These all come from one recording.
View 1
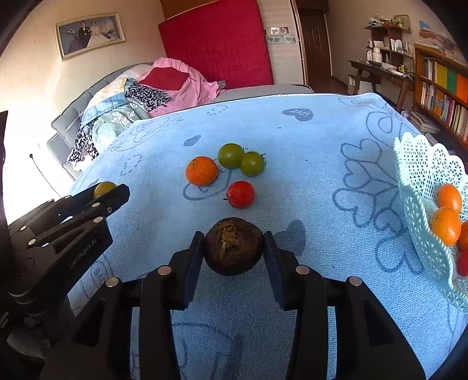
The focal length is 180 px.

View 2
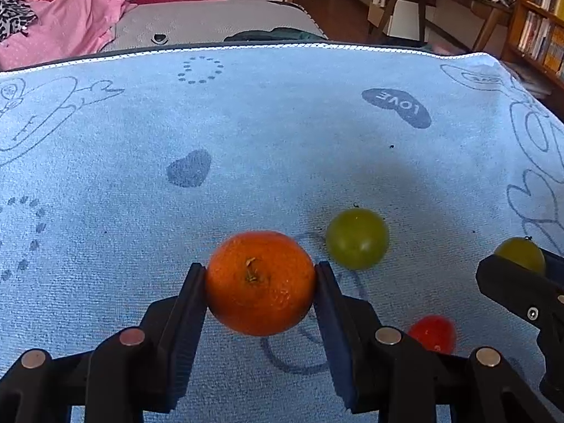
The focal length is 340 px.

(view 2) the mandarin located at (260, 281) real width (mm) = 37
